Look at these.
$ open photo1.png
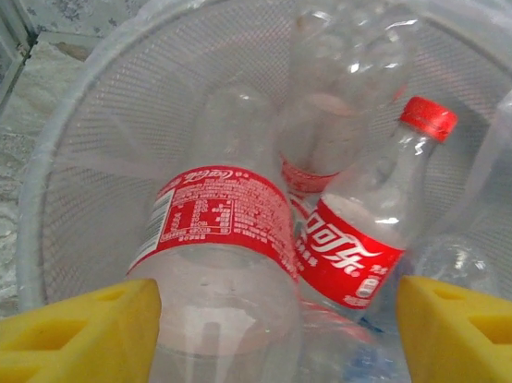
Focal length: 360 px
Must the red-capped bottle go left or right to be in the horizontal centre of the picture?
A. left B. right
A. left
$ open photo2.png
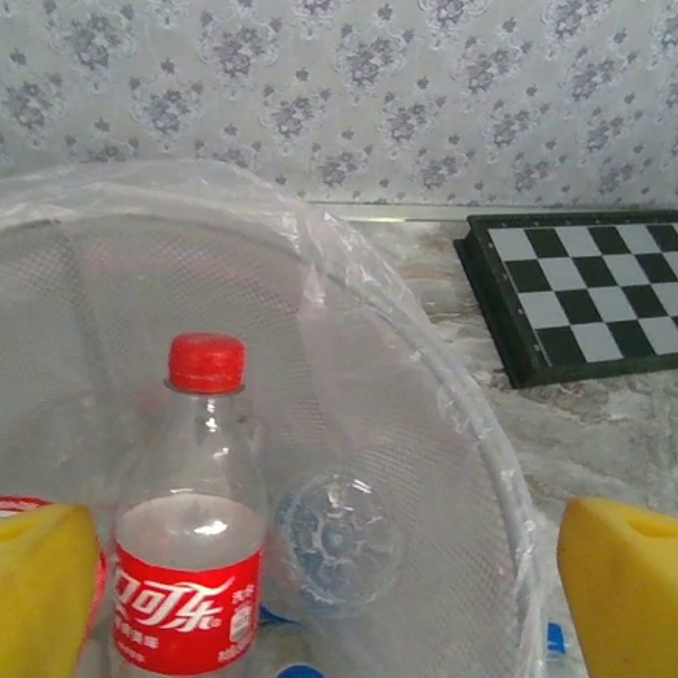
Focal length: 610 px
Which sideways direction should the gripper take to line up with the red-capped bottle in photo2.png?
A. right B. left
B. left
